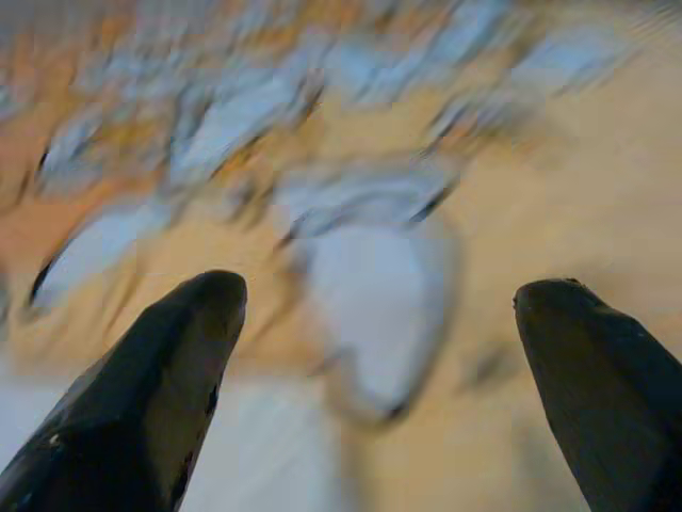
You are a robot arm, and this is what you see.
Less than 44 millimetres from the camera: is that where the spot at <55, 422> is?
nope
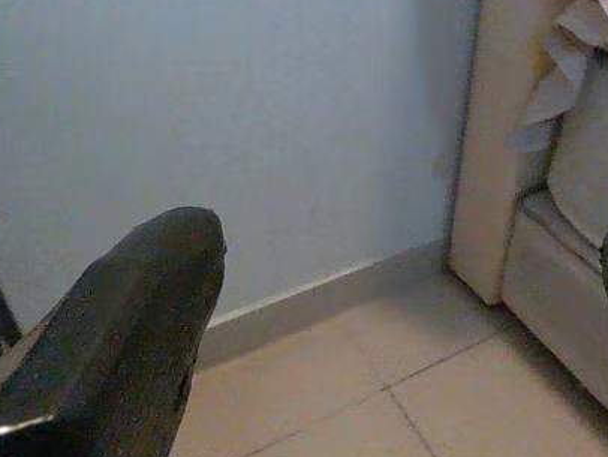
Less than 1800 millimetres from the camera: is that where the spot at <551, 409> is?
yep
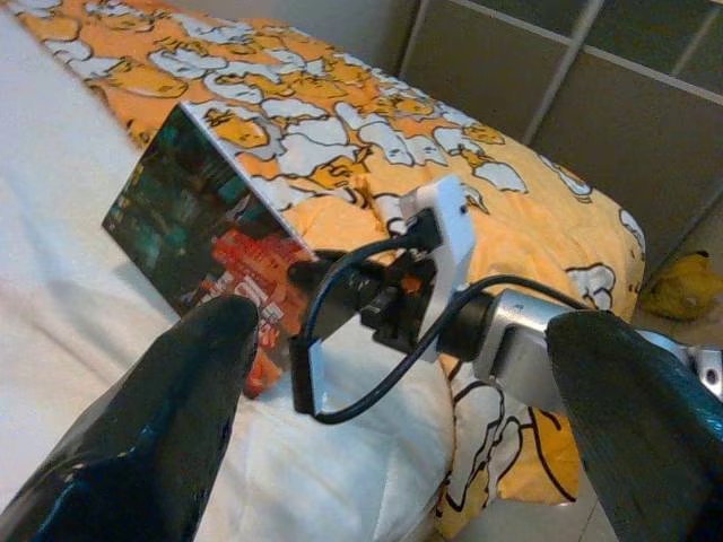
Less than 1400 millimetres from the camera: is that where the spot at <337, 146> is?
yep
